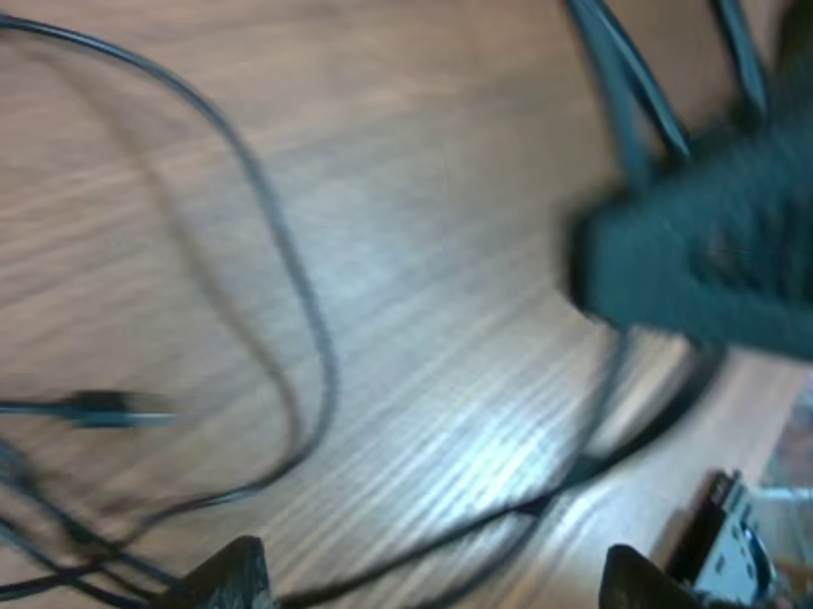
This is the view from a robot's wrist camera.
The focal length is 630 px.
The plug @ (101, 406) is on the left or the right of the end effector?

Left.

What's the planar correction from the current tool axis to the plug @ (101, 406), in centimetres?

Left 11.4 centimetres, then down 3.7 centimetres.

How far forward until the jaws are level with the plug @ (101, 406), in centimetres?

10.8 centimetres.

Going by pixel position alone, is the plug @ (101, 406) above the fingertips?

Yes.

